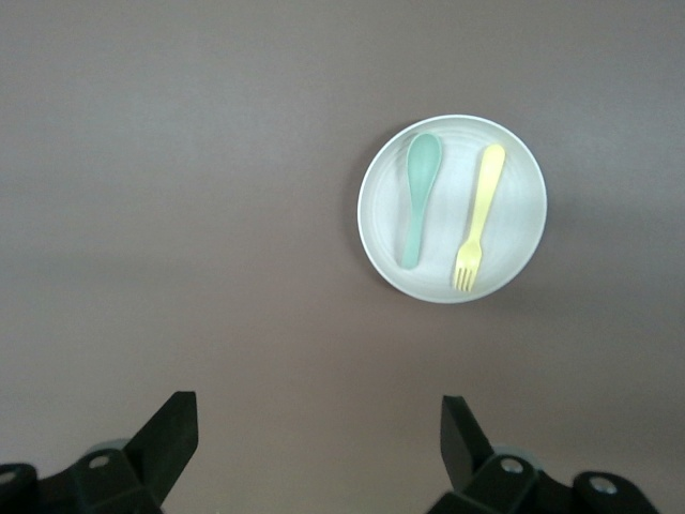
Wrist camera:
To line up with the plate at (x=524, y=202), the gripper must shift right.
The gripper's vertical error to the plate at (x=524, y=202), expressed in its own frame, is ten centimetres up.
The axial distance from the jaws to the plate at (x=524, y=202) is twenty-nine centimetres.
